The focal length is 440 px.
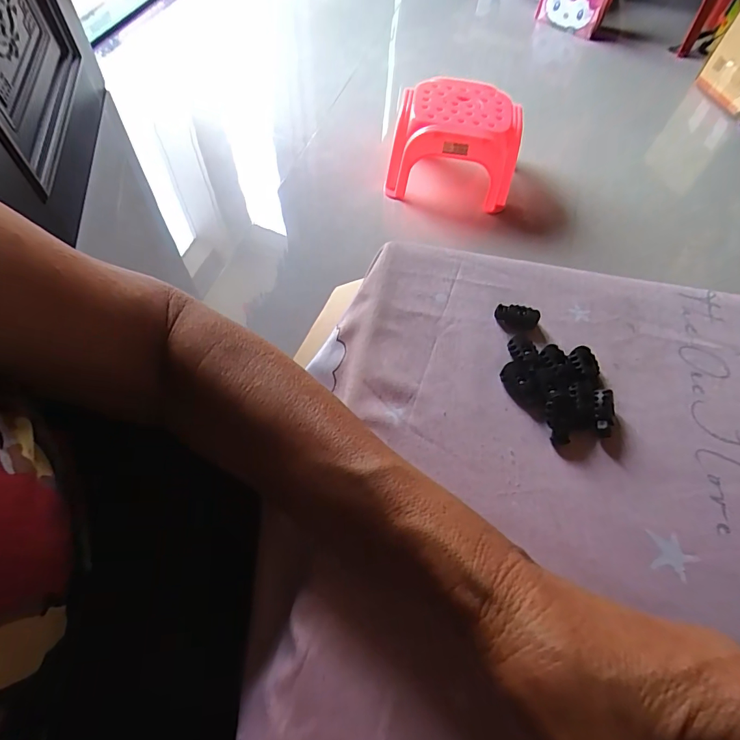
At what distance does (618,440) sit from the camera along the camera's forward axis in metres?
0.258

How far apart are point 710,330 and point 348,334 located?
0.250m

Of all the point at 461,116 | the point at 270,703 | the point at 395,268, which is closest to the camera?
the point at 270,703

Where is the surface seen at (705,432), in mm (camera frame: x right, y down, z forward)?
(201, 37, 265)

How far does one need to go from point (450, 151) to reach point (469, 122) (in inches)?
3.33

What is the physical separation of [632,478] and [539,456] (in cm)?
5.2

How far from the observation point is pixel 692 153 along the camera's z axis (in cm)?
138.7

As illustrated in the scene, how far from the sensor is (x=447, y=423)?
0.259 meters

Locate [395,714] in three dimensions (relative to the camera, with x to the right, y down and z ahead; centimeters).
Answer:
(1.1, 14.6, 18.7)

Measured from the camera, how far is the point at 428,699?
18.9 cm

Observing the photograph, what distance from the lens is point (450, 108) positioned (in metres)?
1.022

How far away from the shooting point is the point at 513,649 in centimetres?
14.3

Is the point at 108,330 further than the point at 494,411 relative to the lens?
No

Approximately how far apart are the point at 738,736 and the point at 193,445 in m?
0.235

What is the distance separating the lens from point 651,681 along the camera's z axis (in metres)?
0.132

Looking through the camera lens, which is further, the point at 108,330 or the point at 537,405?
the point at 537,405

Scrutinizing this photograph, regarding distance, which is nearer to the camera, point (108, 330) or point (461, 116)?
point (108, 330)

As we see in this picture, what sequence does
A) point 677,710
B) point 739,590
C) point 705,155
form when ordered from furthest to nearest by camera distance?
point 705,155, point 739,590, point 677,710

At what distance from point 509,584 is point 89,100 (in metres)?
1.398

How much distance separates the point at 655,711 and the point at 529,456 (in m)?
0.135

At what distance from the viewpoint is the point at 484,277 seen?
1.057ft

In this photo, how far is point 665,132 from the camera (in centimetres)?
151.0

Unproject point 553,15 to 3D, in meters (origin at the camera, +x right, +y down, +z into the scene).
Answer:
(0.662, -1.283, 1.597)
